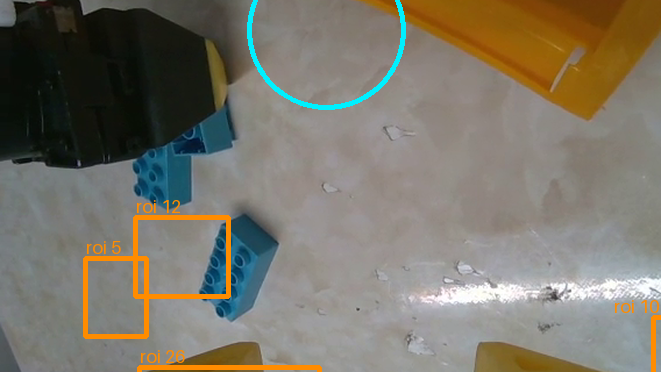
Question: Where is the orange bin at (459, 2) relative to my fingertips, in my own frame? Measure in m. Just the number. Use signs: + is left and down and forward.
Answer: (-0.030, -0.064, +0.089)

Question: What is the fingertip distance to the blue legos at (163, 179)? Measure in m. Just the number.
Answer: 0.236

